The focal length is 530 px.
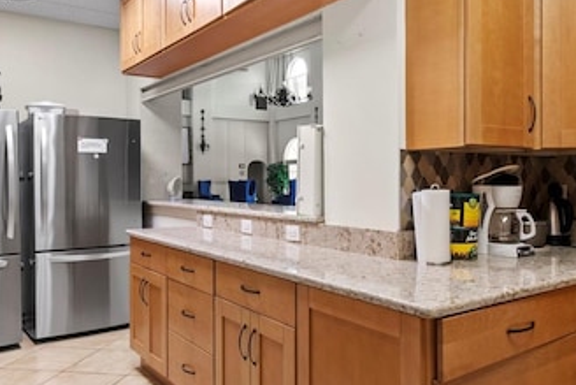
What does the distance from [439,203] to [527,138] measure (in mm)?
546

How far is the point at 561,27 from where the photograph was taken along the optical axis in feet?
7.41

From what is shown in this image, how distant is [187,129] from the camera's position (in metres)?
4.76

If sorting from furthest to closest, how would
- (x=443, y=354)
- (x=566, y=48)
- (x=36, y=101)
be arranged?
(x=36, y=101), (x=566, y=48), (x=443, y=354)

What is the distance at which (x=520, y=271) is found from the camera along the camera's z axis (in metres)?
1.89

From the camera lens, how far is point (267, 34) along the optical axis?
3.13m

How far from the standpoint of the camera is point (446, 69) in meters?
2.10

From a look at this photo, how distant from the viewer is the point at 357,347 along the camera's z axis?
1.65 m

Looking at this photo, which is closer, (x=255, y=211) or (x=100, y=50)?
(x=255, y=211)

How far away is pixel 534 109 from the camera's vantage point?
7.47 feet

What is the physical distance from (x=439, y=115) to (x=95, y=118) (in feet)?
10.2

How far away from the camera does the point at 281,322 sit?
6.46 feet

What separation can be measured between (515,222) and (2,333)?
11.9 ft

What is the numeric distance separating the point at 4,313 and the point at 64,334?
466 mm

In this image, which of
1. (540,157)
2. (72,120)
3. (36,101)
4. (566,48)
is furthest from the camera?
(36,101)

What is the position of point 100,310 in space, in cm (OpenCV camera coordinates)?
(-151, 96, 438)

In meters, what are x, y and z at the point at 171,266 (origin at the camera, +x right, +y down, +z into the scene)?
(-0.62, 0.39, 2.86)

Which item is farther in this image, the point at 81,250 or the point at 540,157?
the point at 81,250

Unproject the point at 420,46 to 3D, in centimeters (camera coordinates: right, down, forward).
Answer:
(56, -61, 221)

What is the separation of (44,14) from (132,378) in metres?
3.40

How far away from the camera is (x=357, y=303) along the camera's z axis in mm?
1630

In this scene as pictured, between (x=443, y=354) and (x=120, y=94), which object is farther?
(x=120, y=94)

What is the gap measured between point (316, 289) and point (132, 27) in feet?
10.2
